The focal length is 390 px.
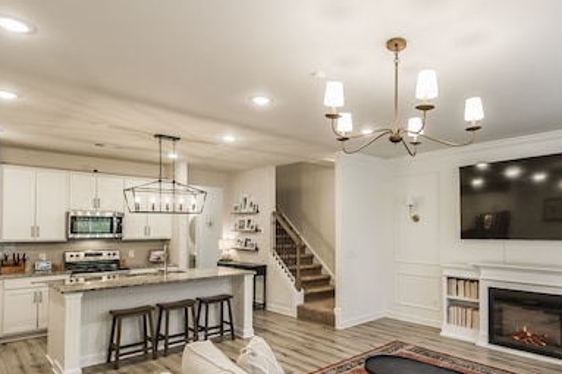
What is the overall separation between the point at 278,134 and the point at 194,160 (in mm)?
2675

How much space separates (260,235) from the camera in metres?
7.53

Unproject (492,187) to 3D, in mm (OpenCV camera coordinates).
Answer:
(2883, -3, 4857)

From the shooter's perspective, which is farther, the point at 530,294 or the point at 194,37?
the point at 530,294

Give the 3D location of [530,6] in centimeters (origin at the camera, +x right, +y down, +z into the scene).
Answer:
(137, -99, 201)

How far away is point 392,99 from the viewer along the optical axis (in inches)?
139

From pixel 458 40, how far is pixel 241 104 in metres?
2.16

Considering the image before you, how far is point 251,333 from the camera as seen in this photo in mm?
5458

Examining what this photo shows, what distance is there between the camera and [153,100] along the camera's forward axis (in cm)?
397

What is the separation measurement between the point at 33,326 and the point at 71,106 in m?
3.40

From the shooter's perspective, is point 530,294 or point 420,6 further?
point 530,294

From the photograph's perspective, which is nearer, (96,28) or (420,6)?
(420,6)

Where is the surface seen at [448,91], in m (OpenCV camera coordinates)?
(1.48, -0.83, 3.26)

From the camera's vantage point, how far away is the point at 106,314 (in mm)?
4659

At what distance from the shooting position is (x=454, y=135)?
15.6ft

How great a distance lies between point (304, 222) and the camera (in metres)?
8.46

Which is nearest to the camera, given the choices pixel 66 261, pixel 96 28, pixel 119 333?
pixel 96 28

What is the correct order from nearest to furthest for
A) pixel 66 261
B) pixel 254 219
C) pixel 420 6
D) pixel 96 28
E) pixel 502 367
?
pixel 420 6
pixel 96 28
pixel 502 367
pixel 66 261
pixel 254 219

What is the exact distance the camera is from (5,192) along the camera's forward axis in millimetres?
6042

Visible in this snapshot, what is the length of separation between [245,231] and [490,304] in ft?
15.7

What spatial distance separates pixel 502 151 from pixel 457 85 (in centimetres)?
242

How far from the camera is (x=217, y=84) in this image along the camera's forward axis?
136 inches

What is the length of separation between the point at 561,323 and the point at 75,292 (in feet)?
17.3
